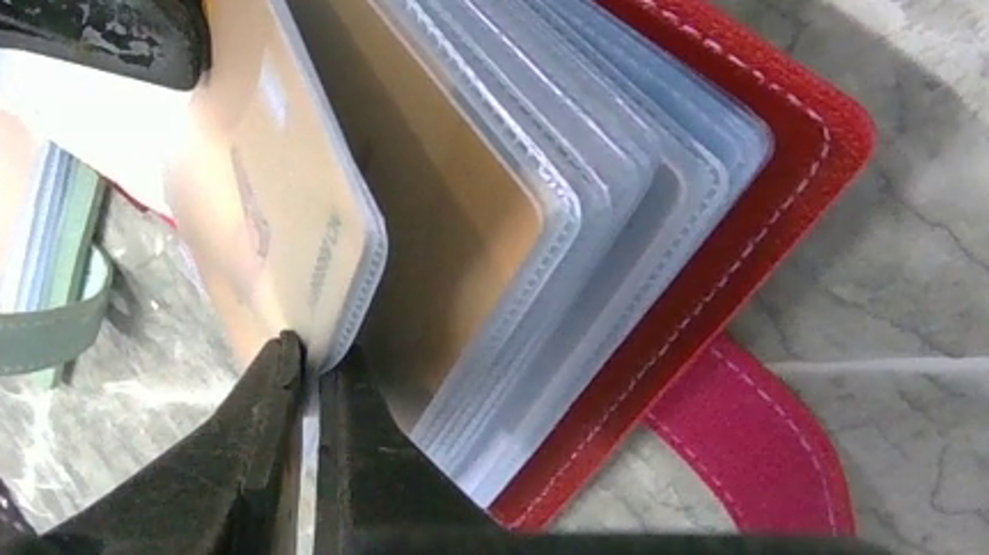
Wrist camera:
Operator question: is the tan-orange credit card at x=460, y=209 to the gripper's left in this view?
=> Nope
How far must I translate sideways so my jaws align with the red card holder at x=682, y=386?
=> Right: 5.2 centimeters
